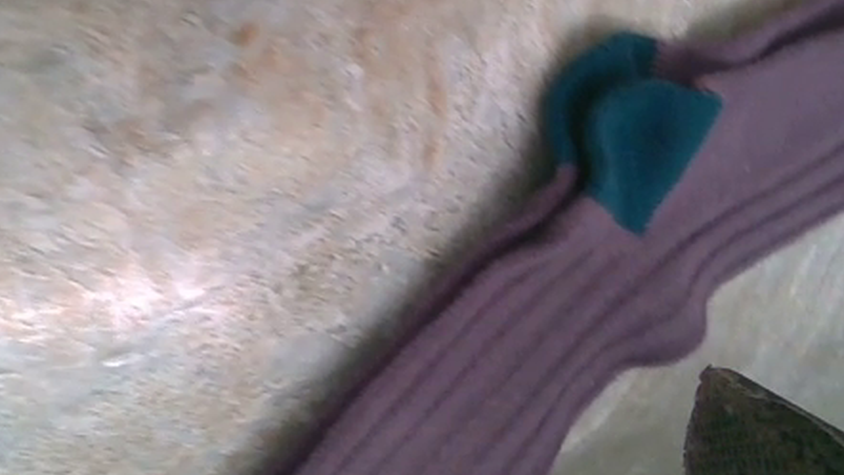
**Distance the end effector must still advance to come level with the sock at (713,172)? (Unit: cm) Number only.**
12.0

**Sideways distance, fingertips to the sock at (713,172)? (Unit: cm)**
right: 11.1

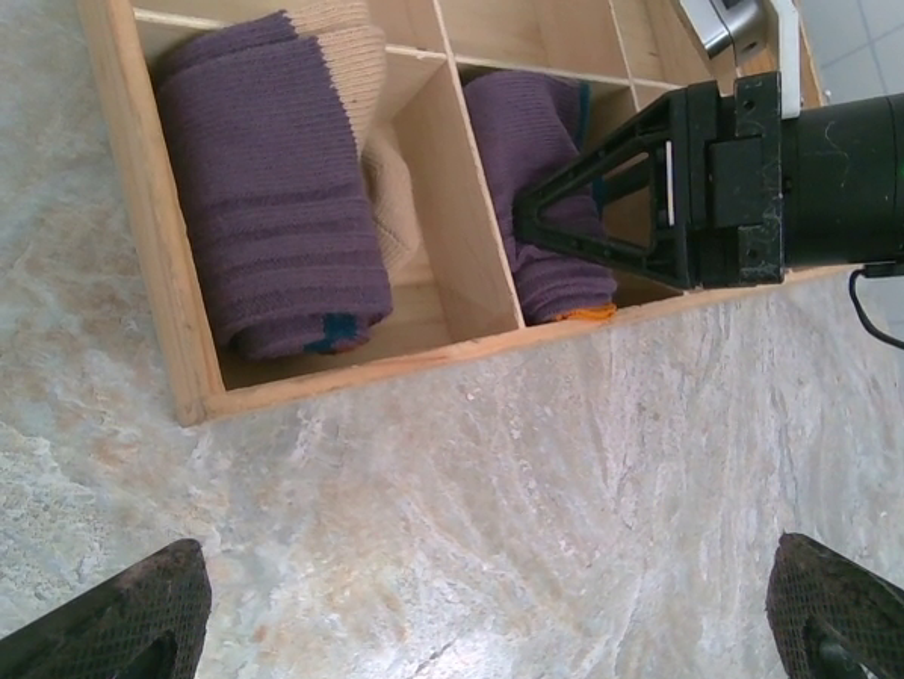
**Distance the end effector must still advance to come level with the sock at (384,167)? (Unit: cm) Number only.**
16.3

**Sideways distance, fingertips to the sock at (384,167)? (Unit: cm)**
left: 3.9

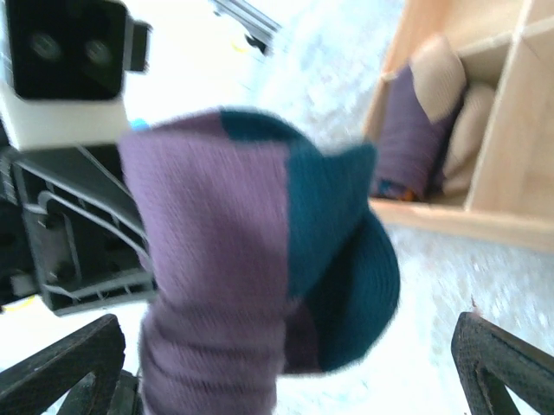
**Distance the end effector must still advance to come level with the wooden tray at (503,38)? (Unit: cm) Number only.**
15.7

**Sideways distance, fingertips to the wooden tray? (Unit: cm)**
right: 13.0

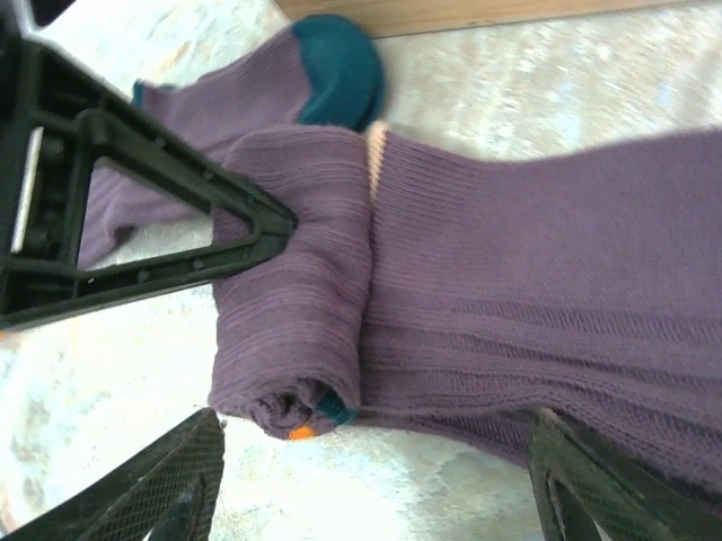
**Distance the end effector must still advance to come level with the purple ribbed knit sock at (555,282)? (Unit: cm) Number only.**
3.2

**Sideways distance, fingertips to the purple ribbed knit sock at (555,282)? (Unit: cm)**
right: 4.7

